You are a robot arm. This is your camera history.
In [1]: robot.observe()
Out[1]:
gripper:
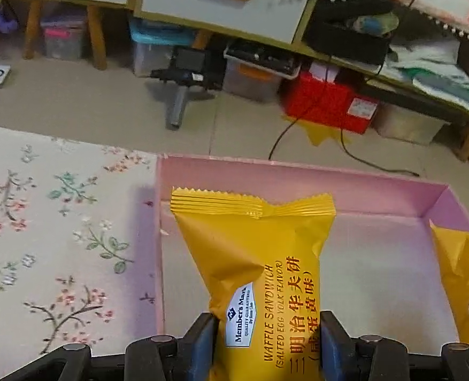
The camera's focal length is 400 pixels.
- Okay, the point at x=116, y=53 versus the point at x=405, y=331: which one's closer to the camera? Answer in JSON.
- {"value": "point at x=405, y=331"}
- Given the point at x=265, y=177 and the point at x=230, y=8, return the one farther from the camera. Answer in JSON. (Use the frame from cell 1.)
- {"value": "point at x=230, y=8"}
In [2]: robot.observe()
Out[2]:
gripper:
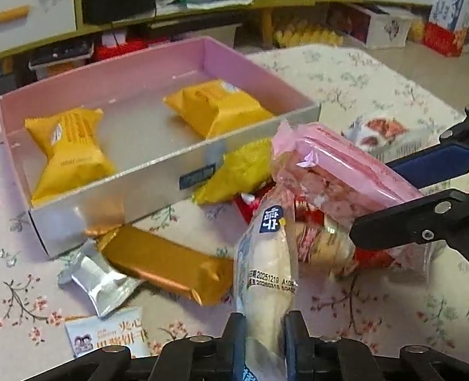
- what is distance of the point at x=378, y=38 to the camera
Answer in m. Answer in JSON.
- {"value_m": 1.468}
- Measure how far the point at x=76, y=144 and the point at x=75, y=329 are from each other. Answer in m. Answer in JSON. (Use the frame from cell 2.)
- {"value_m": 0.136}
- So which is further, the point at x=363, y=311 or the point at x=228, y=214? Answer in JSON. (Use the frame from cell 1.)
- {"value": "point at x=363, y=311"}
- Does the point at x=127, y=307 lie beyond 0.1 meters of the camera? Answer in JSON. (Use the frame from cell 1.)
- {"value": true}
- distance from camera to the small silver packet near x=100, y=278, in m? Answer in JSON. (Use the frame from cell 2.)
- {"value_m": 0.231}
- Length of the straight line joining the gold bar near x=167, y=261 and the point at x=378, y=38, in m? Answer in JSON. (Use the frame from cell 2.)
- {"value_m": 1.523}
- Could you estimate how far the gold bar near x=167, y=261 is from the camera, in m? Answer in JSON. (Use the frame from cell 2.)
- {"value_m": 0.246}
